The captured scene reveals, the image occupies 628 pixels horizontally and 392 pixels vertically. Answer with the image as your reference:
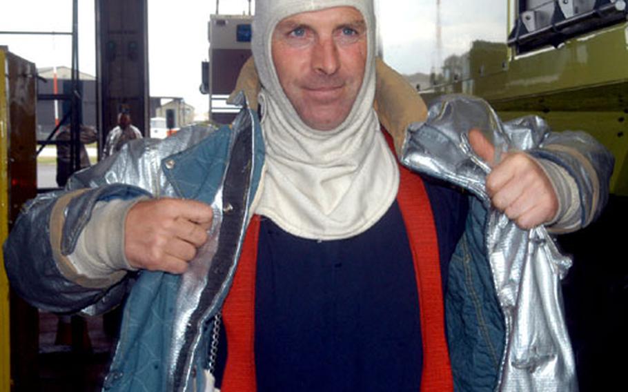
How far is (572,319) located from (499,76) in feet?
2.56

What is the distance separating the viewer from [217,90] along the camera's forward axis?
772 centimetres

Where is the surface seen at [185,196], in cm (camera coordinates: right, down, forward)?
(-26, 0, 155)

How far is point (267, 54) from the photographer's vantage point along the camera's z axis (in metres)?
1.72

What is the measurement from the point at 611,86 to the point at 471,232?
1.45ft

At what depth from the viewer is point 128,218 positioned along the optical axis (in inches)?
54.9

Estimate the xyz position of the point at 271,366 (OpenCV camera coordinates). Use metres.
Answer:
(-0.09, 0.37, 1.62)

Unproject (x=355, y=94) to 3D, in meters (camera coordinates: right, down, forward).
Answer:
(0.09, -0.23, 1.68)

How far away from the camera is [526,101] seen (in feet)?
6.97

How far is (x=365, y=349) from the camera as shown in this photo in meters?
1.63

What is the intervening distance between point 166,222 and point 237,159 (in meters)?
0.27

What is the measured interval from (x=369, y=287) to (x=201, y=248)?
38cm

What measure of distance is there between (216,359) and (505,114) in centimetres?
135

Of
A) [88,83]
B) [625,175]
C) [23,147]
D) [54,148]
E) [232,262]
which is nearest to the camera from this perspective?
[232,262]

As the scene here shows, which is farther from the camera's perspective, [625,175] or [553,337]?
[625,175]

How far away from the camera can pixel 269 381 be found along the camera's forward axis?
1620 millimetres

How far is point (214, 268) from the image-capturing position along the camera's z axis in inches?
58.9

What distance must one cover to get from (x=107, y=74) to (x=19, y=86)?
402 cm

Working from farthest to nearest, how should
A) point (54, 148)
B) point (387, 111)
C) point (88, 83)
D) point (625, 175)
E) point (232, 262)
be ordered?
point (54, 148) → point (88, 83) → point (625, 175) → point (387, 111) → point (232, 262)

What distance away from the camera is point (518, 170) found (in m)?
1.37

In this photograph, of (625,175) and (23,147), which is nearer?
(625,175)

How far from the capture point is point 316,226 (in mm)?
1660

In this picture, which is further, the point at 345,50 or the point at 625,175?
the point at 625,175
